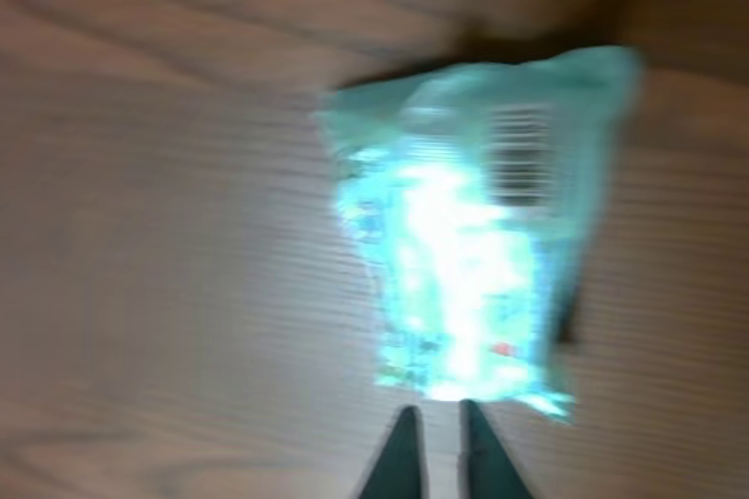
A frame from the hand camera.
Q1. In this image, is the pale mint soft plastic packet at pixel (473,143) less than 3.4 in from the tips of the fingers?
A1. yes

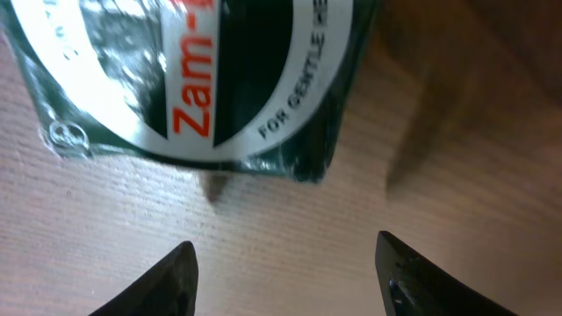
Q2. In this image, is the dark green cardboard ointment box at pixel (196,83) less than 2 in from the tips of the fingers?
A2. no

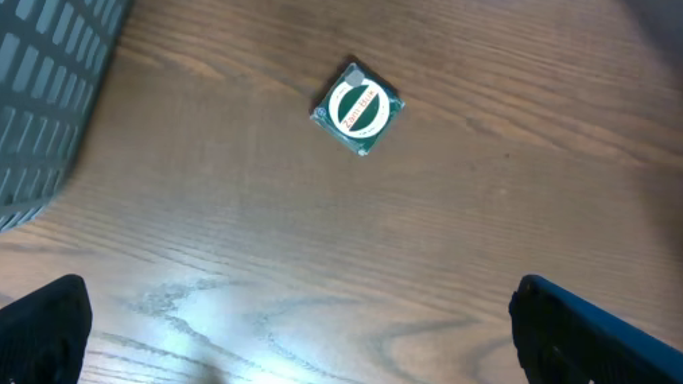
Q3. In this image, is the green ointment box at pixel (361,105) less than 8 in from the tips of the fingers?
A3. no

